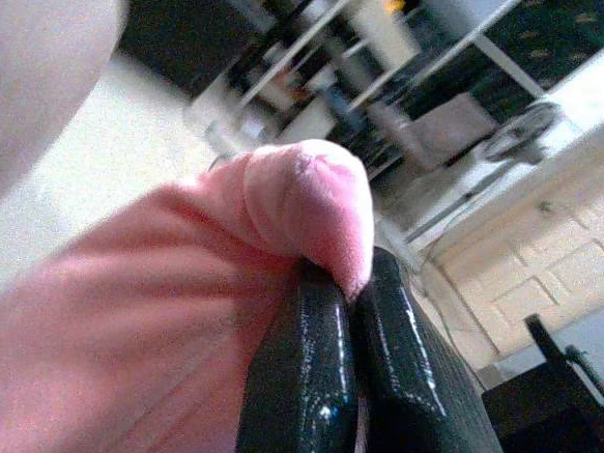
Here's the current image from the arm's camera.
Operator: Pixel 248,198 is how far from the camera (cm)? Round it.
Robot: 9 centimetres
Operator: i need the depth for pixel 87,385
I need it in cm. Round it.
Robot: 10 centimetres
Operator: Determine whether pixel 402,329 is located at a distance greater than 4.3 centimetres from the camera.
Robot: yep
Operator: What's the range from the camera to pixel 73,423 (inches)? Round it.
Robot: 4 inches
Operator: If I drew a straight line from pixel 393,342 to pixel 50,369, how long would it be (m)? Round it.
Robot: 0.10 metres
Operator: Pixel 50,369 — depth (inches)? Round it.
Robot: 4 inches
